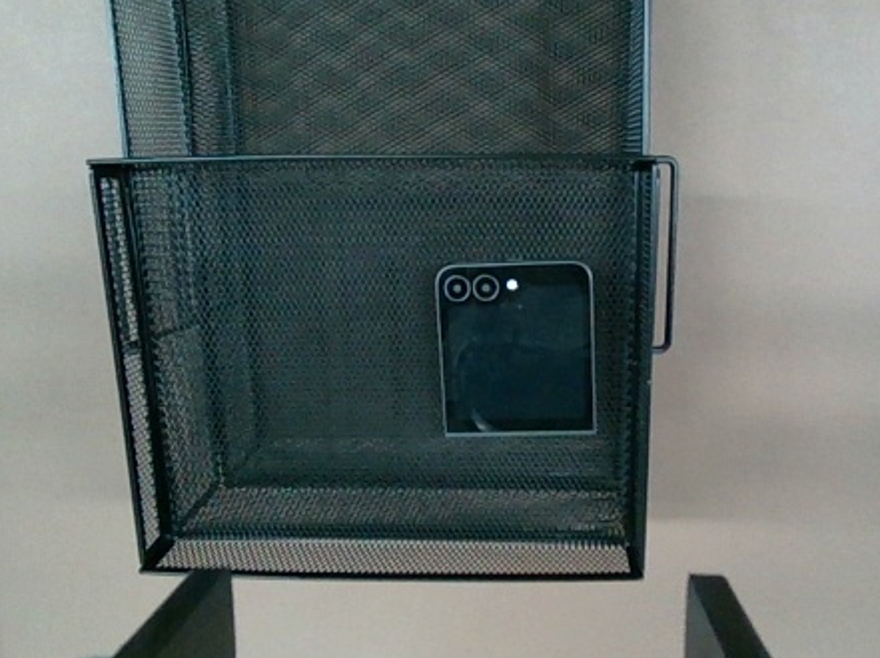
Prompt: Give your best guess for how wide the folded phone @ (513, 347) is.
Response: Somewhere near 0.071 metres.

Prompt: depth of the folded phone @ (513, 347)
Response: It's roughly 0.359 metres from the lens.

